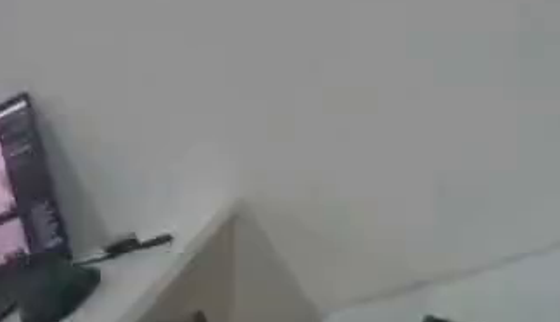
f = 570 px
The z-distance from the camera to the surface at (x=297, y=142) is 77.3 centimeters.
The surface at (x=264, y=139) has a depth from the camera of 78.3 centimeters.
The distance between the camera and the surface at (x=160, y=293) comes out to 57.2 centimeters.
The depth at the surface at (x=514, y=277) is 69.6 centimeters.
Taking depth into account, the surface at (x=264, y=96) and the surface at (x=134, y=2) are 21.7 centimeters apart.
